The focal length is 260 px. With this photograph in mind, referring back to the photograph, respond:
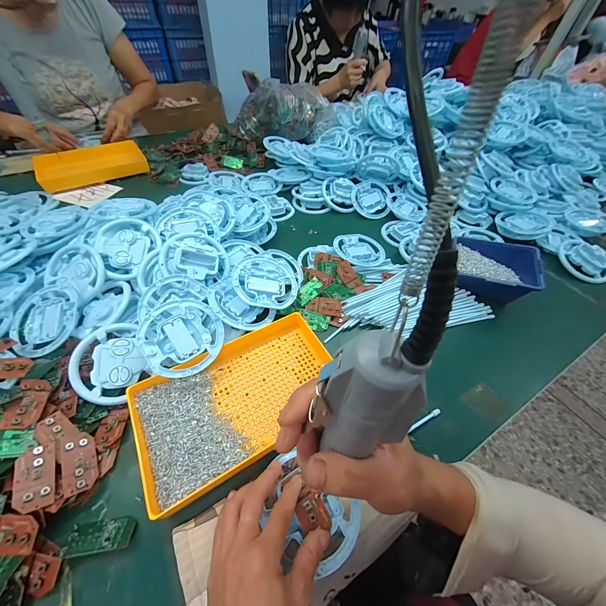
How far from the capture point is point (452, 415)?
35.5 cm

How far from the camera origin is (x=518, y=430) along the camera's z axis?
104.0cm

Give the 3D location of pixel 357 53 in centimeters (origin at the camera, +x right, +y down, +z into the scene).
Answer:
(20.2, -92.4, 97.6)

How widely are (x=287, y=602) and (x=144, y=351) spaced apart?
0.285 meters

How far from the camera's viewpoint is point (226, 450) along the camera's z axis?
0.304m

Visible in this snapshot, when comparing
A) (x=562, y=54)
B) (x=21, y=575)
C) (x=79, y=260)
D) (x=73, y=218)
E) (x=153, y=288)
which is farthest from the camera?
(x=562, y=54)

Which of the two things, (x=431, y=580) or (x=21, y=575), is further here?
(x=21, y=575)

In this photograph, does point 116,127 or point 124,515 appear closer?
point 124,515

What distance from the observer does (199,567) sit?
250mm

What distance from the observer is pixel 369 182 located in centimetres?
65.9

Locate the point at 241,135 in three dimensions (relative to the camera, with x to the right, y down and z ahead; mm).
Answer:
(-190, -517, 815)

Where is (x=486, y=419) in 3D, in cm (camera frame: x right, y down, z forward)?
(25.2, 15.9, 36.3)

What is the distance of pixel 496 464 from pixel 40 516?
1258mm

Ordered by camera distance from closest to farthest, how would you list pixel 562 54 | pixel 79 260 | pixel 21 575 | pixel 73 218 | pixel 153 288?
pixel 21 575, pixel 153 288, pixel 79 260, pixel 73 218, pixel 562 54

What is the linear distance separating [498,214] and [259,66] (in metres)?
2.326

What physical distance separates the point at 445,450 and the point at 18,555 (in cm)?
44.4

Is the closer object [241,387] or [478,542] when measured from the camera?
[478,542]

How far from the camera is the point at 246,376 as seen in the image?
1.207 ft

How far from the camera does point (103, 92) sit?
842 millimetres

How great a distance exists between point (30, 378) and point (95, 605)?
24.9 cm

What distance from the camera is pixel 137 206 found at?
49.4 cm

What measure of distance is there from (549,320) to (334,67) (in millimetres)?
1243

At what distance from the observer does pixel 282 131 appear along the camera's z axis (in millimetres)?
775
